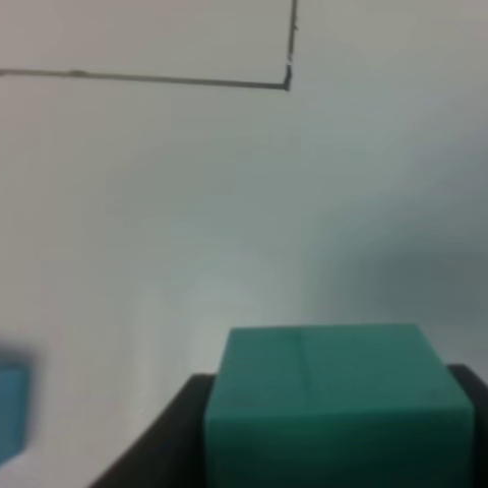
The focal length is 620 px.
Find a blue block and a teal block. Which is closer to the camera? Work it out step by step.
Blue block: pixel (1, 381), depth ≈ 25.7 cm
Teal block: pixel (343, 426), depth ≈ 10.4 cm
Comparison: 10.4 < 25.7
Closer: teal block
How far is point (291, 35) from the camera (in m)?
0.272
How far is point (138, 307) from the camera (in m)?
0.272
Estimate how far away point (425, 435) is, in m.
0.105
